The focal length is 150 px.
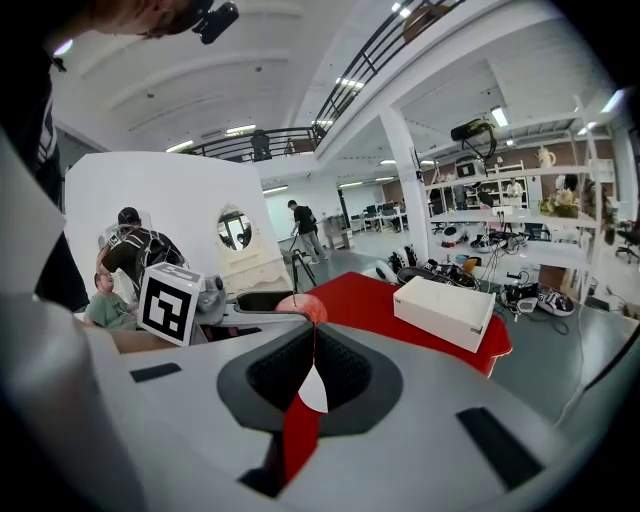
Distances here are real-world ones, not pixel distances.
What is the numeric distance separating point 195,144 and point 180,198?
5.708m

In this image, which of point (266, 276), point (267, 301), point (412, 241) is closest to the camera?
point (267, 301)

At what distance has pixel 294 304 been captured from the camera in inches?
7.90

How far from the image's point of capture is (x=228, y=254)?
189.0cm

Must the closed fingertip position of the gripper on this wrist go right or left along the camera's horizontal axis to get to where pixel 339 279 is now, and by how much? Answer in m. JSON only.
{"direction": "right", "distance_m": 0.121}

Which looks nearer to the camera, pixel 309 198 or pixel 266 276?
pixel 266 276

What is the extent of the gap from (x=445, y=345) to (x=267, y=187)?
5079 mm

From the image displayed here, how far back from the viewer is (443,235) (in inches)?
68.86

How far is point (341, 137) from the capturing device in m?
2.589

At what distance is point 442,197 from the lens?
6.131 ft

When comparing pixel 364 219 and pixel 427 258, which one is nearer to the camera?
pixel 427 258

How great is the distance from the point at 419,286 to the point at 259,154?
4421 mm

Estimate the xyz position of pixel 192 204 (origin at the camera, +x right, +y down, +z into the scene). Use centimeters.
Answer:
(-168.5, -62.3, 163.8)

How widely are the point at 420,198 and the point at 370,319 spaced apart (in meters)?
1.981

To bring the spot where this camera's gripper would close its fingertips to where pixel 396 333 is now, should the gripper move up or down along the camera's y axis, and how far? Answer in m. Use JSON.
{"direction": "down", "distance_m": 0.170}

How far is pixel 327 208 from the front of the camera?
515.1 cm

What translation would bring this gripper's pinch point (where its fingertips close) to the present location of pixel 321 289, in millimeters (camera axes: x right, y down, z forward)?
(24, 138, 627)

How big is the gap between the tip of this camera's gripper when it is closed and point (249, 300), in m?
0.149

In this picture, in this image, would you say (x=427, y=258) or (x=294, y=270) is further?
(x=294, y=270)

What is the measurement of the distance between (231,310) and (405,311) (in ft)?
1.353

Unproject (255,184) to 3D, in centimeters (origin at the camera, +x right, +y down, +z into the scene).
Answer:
(-90.5, -96.2, 199.4)

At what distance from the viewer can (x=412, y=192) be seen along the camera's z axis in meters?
1.771

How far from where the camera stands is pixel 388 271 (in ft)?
5.637

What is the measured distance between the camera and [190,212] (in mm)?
1638

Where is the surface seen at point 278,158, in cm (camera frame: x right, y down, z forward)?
(-96.1, -224.6, 327.6)

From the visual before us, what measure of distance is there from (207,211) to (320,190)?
3.955 meters

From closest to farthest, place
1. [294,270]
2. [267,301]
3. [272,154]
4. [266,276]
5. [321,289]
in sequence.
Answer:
1. [267,301]
2. [321,289]
3. [266,276]
4. [294,270]
5. [272,154]
